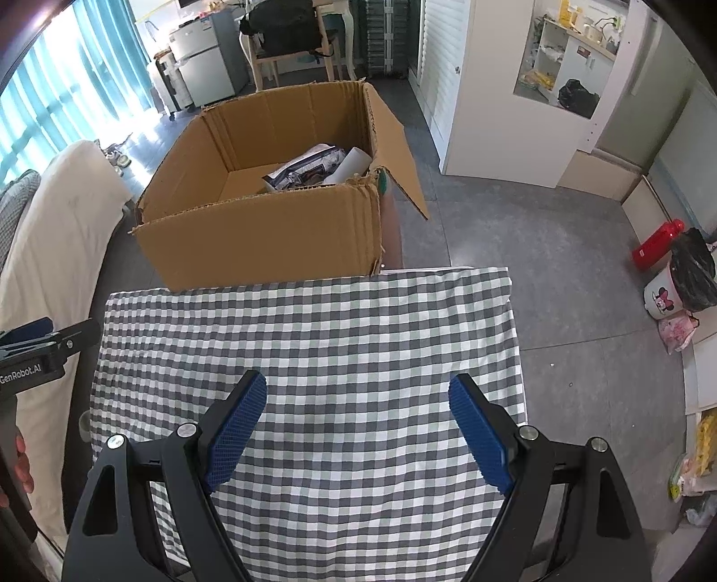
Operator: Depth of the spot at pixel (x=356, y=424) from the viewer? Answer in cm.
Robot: 26.1
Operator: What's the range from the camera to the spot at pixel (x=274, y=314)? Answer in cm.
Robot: 30.6
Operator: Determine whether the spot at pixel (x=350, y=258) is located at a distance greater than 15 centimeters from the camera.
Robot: Yes.
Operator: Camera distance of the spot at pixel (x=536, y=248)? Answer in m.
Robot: 1.122
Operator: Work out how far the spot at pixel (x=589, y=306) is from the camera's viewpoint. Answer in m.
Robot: 1.005
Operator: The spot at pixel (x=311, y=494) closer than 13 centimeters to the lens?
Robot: No.
